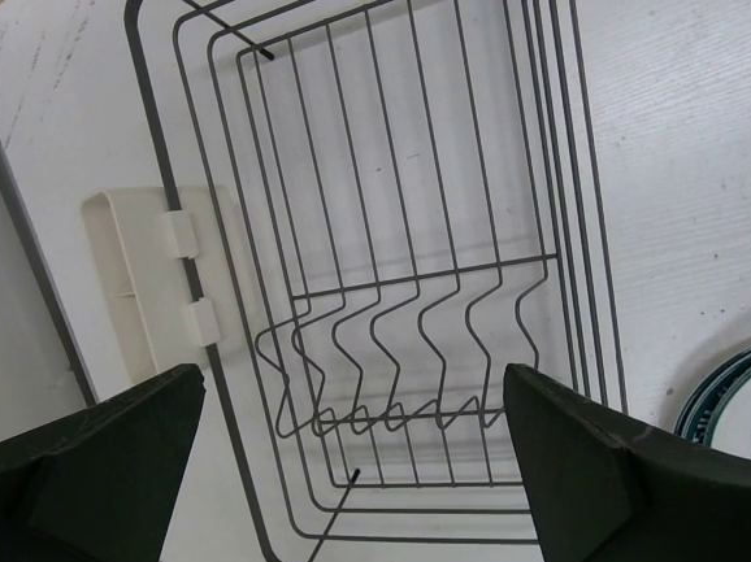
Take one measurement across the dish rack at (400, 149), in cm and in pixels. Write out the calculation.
True span ≈ 26.5 cm
Opposite edges: (239, 310), (609, 262)
Apparent span = √((609 − 239)² + (310 − 262)²) = 373 px
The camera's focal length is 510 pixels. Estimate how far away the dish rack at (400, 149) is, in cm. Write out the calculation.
Depth = focal length × true span ÷ apparent span = 510 × 26.5 ÷ 373 = 36.2 cm
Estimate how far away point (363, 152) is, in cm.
39.0
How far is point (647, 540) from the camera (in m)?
0.073
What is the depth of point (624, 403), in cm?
37.1
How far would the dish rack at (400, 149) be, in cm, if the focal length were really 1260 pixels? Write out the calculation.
Depth = focal length × true span ÷ apparent span = 1260 × 26.5 ÷ 373 = 89.5 cm
